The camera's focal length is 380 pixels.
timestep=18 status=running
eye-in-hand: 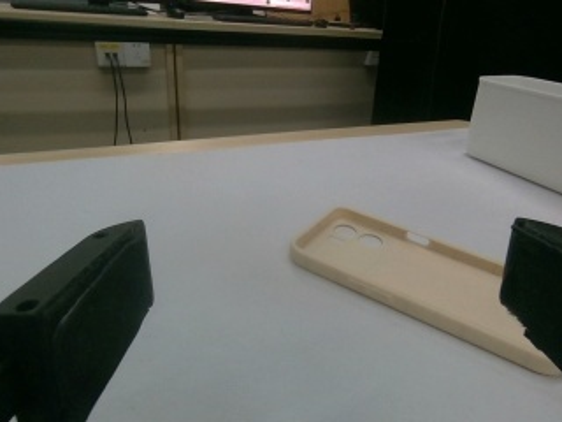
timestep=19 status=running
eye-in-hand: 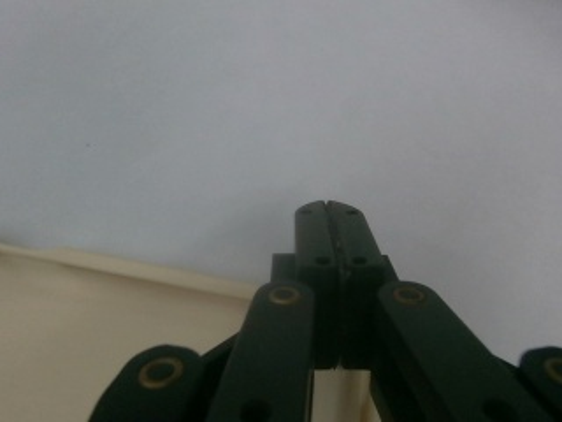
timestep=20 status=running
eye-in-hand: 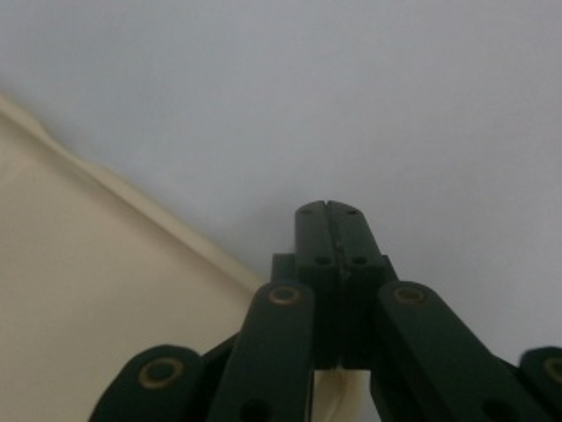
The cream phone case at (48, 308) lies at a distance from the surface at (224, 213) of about 5 cm.
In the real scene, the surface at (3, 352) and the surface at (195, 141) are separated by 7 cm, point to point.
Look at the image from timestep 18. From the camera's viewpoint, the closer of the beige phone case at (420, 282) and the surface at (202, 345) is the surface at (202, 345).
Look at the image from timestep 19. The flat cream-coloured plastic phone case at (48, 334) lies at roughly 10 cm from the camera.
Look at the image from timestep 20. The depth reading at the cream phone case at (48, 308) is 8 cm.
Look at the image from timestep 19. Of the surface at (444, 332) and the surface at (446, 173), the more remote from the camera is the surface at (446, 173).
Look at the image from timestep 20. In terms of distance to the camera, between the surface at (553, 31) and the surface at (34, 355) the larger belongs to the surface at (553, 31).
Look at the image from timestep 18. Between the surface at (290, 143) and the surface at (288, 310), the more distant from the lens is the surface at (290, 143).
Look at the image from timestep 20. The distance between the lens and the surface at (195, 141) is 12 cm.
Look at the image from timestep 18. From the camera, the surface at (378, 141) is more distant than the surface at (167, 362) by 31 cm.
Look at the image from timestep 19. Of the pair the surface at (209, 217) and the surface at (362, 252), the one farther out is the surface at (209, 217).
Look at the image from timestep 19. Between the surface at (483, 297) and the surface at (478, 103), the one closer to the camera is the surface at (483, 297).
